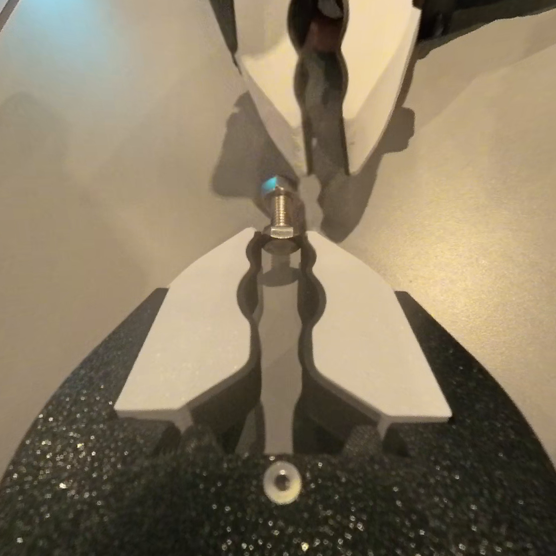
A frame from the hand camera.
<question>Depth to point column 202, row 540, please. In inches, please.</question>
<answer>~1.8 in</answer>
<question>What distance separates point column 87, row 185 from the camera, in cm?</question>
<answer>~21.6 cm</answer>
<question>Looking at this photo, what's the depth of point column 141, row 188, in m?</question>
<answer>~0.202 m</answer>
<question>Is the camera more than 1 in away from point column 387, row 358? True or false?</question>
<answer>True</answer>
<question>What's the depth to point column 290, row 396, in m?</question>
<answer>~0.141 m</answer>
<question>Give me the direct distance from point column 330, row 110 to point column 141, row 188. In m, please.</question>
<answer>~0.127 m</answer>
